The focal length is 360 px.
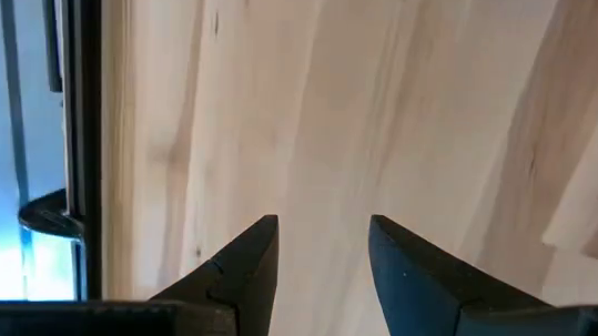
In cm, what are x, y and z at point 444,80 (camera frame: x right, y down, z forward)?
(9.2, -5.6, 22.8)

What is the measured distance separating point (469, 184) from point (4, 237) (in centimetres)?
233.3

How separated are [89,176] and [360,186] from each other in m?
0.252

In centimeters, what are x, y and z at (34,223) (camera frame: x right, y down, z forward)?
(-24.9, 5.2, 33.3)

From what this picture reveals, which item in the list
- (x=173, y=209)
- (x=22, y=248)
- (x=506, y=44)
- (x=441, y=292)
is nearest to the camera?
(x=441, y=292)

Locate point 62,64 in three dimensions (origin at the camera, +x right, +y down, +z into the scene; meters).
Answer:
(-0.202, -0.088, 0.302)

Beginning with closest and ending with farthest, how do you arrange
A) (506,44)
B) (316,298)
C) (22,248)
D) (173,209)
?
(506,44)
(316,298)
(173,209)
(22,248)

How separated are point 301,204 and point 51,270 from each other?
6.682 ft

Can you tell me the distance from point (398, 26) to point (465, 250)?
160 millimetres

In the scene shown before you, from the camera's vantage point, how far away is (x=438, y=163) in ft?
0.798

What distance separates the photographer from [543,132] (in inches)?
8.62

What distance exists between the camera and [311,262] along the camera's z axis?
0.971 feet

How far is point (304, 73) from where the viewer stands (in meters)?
0.255

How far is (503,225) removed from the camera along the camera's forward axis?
0.241 metres

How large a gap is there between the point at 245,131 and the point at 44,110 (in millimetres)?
1607

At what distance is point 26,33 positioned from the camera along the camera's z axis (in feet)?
4.637

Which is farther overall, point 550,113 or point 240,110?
point 240,110

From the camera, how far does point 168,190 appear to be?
32.3cm

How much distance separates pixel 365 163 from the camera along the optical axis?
0.259 metres

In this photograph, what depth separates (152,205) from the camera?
0.333 meters

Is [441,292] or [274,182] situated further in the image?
[274,182]

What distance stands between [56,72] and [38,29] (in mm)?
746

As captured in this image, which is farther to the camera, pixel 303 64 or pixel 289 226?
pixel 289 226
